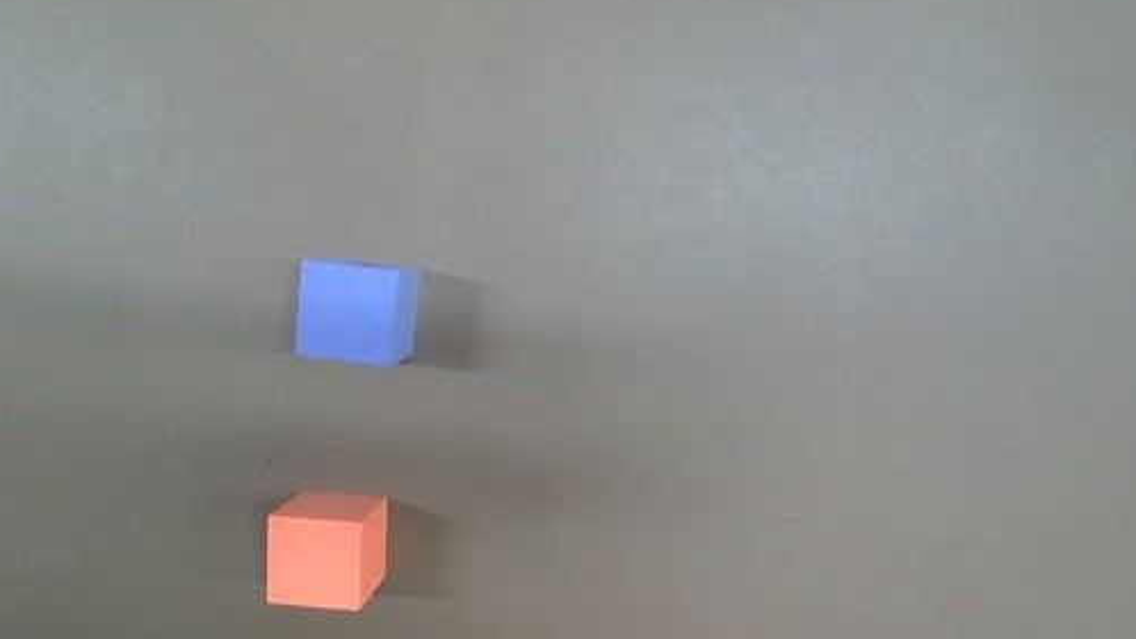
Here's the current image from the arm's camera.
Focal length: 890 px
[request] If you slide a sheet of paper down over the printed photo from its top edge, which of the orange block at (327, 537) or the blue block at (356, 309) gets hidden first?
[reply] the blue block
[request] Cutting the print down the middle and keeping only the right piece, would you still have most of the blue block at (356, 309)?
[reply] no
